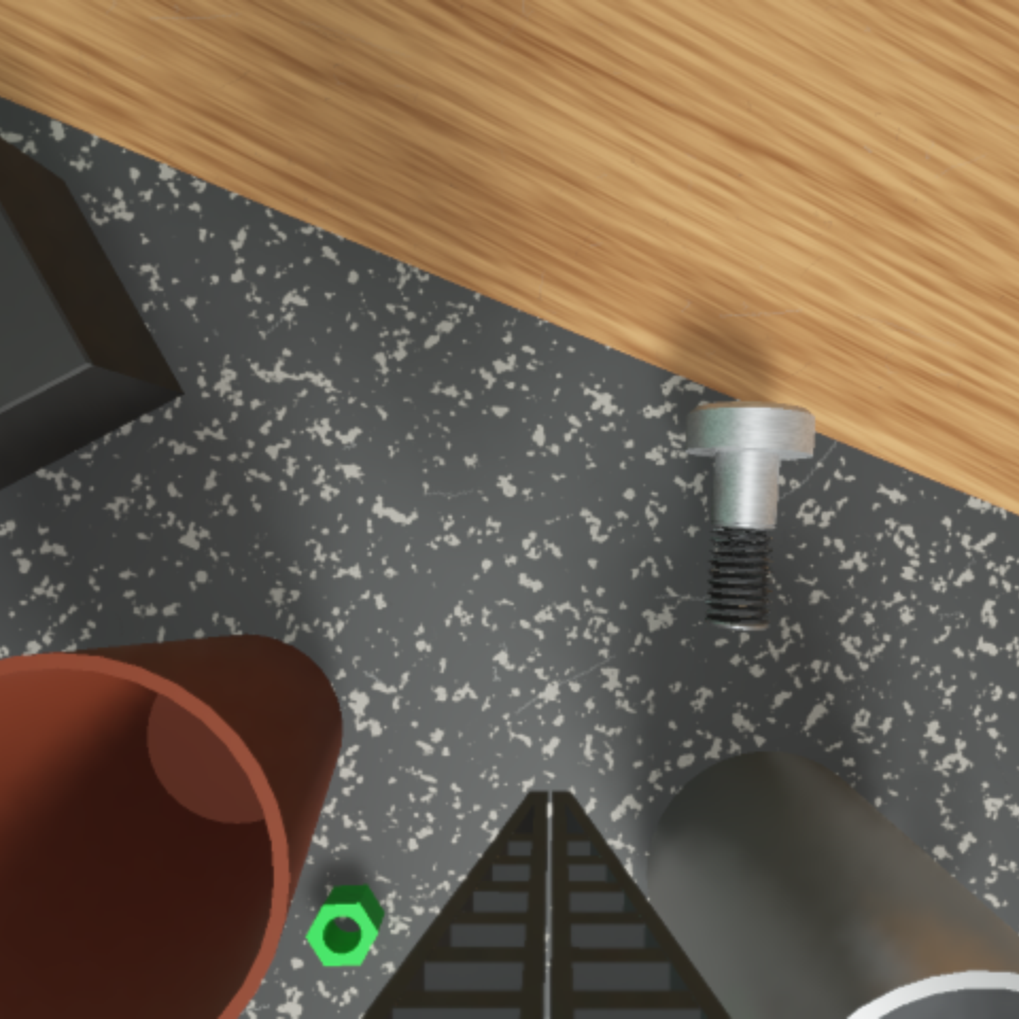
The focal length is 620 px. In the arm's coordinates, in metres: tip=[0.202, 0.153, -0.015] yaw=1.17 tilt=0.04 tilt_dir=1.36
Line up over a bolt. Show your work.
Bolt: pixel (746, 497)
Where the gripper would land: (542, 702)
Gap right in the picture ≈ 0.058 m
Gap up in the picture ≈ 0.069 m
Picture right, in the arm's axes = (cos(yaw), sin(yaw)) = (cos(1.17), sin(1.17)) = (0.390, 0.921)
Picture up, in the arm's axes = (-sin(yaw), cos(yaw)) = (-0.921, 0.390)
Move = gap right · picture right + gap up · picture up = 0.058 · (0.390, 0.921) + 0.069 · (-0.921, 0.390) = (-0.041, 0.080) m
New position = tip + move = (0.202, 0.153) + (-0.041, 0.080) = (0.161, 0.233) m
Length of the move = √((-0.041)² + 0.080²) = 0.090 m
Lined up already (within 0.02 m)? 0.090 ≥ 0.02, so no
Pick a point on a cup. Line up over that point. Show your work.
Cup: pixel (102, 828)
Where the gripper would land: (542, 702)
Gap right in the picture ≈ -0.124 m
Gap up in the picture ≈ -0.027 m
Picture right, in the arm's axes = (cos(yaw), sin(yaw)) = (cos(1.17), sin(1.17)) = (0.390, 0.921)
Picture up, in the arm's axes = (-sin(yaw), cos(yaw)) = (-0.921, 0.390)
Move = gap right · picture right + gap up · picture up = -0.124 · (0.390, 0.921) + (-0.027) · (-0.921, 0.390) = (-0.023, -0.125) m
New position = tip + move = (0.202, 0.153) + (-0.023, -0.125) = (0.179, 0.028) m
Length of the move = √((-0.023)² + (-0.125)²) = 0.127 m
Lined up already (within 0.02 m)? 0.127 ≥ 0.02, so no
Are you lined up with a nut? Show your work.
Nut: pixel (338, 939)
Where the gripper would land: (542, 702)
Gap right in the picture ≈ -0.066 m
Gap up in the picture ≈ -0.076 m
Picture right, in the arm's axes = (cos(yaw), sin(yaw)) = (cos(1.17), sin(1.17)) = (0.390, 0.921)
Picture up, in the arm's axes = (-sin(yaw), cos(yaw)) = (-0.921, 0.390)
Move = gap right · picture right + gap up · picture up = -0.066 · (0.390, 0.921) + (-0.076) · (-0.921, 0.390) = (0.044, -0.090) m
New position = tip + move = (0.202, 0.153) + (0.044, -0.090) = (0.246, 0.063) m
Length of the move = √(0.044² + (-0.090)²) = 0.100 m
Lined up (within 0.02 m)? 0.100 ≥ 0.02, so no
